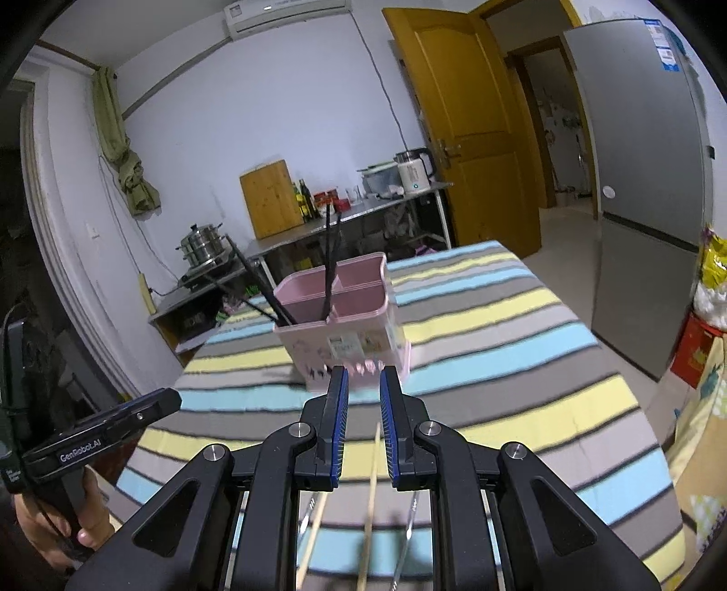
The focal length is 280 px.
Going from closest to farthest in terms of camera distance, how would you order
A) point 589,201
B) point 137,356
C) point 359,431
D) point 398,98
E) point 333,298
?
point 359,431 < point 333,298 < point 137,356 < point 398,98 < point 589,201

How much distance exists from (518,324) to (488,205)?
1.575 metres

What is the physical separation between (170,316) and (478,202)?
6.594ft

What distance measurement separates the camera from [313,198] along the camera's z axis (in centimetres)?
164.2

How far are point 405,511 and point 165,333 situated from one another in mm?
1587

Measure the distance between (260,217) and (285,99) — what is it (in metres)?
0.804

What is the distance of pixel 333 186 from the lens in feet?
5.480

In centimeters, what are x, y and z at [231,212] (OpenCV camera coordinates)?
(-82.8, -59.3, 157.3)

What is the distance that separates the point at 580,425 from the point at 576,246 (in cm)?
230.5

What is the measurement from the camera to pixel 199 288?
1265 millimetres

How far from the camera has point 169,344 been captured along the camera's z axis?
131.3cm

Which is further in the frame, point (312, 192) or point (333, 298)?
point (312, 192)

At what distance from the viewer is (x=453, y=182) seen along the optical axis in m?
1.496

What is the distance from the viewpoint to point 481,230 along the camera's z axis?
5.503 feet

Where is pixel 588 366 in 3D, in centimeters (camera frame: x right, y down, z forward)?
(25.6, 6.9, 23.2)

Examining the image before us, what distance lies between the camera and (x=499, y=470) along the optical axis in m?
0.061

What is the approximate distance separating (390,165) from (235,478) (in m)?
1.652

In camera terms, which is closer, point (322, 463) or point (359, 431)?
point (322, 463)

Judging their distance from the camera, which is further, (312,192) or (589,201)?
(589,201)

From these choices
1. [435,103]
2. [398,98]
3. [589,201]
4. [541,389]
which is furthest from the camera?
[589,201]

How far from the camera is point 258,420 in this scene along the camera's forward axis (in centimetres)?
34.9

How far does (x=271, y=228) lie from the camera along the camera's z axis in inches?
64.11

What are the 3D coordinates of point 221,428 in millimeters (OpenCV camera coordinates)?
(-210, 183, 353)
